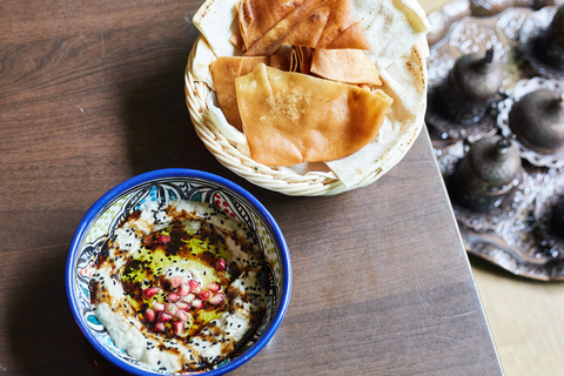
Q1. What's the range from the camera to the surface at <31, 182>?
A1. 665 mm

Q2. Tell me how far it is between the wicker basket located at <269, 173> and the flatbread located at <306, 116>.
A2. 67 mm

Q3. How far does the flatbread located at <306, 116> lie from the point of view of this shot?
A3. 659 mm

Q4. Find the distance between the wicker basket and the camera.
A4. 624 mm

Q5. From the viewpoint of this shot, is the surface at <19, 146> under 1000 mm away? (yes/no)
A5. Yes

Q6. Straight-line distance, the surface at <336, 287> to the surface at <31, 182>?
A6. 277 mm

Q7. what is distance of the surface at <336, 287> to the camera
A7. 645 mm

